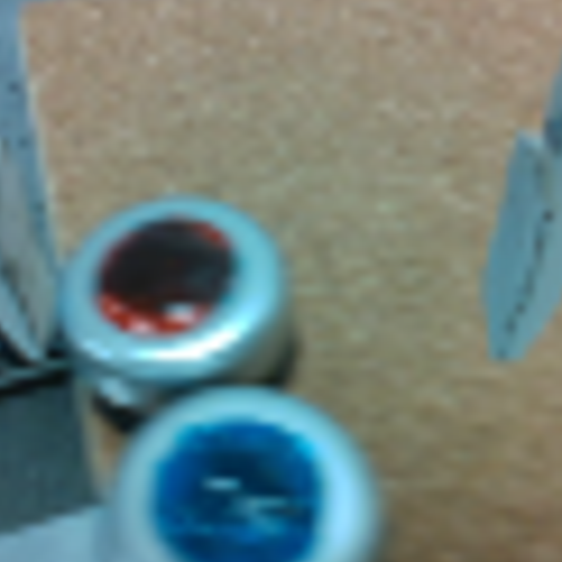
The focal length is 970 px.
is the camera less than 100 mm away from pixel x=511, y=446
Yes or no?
no

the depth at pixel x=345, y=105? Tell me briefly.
Its depth is about 374 mm.

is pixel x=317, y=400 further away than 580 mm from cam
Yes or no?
no

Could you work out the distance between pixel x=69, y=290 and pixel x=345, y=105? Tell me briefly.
Around 144 mm, point to point.

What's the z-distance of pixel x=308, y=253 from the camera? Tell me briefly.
Approximately 329 mm.

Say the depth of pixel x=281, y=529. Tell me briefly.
Its depth is about 224 mm.

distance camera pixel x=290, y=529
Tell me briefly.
Maybe 224 mm.

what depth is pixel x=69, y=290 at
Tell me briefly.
Roughly 281 mm.

